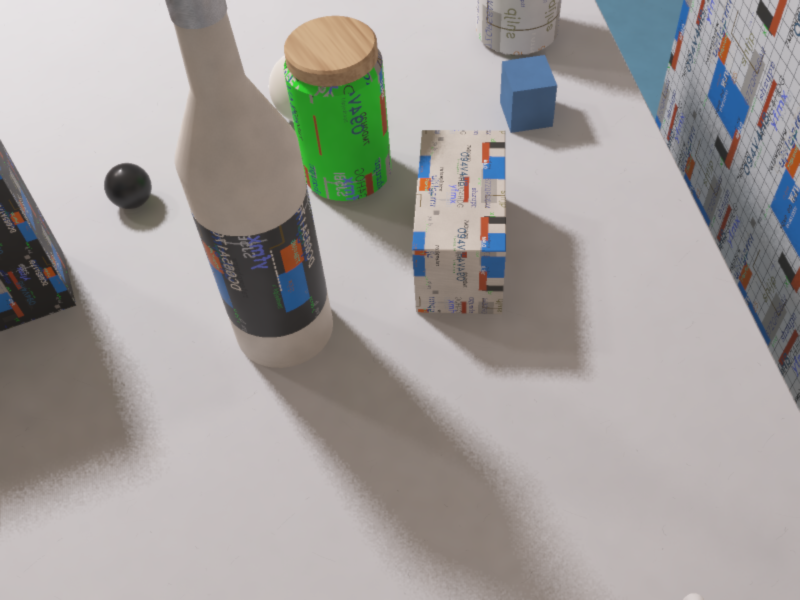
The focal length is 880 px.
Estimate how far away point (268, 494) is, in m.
0.598
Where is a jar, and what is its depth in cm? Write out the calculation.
Location: (339, 106)
Edge pixels: (329, 16), (344, 200)
Apparent size = sqrt((344 - 329)^2 + (200 - 16)^2) = 185 px
Real size ≈ 15.1 cm
Depth = focal length * real size / apparent size = 880 * 15.1 / 185 = 71.8 cm
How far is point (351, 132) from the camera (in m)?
0.693
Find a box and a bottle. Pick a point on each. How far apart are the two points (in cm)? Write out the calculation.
Box: pixel (460, 222), depth ≈ 63.7 cm
Bottle: pixel (248, 196), depth ≈ 51.4 cm
Gap in the image plane ≈ 13.3 cm
Depth gap = 63.7 - 51.4 = 12.3 cm
Distance = sqrt(gap in the image plane^2 + depth gap^2) = sqrt(13.3^2 + 12.3^2) = 18.1 cm
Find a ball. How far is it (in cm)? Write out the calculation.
Location: (127, 185)
Edge pixels: (104, 186), (151, 186)
Apparent size = 151 - 104 = 47 px
Real size ≈ 3.8 cm
Depth = focal length * real size / apparent size = 880 * 3.8 / 47 = 71.1 cm
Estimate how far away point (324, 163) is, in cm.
72.1
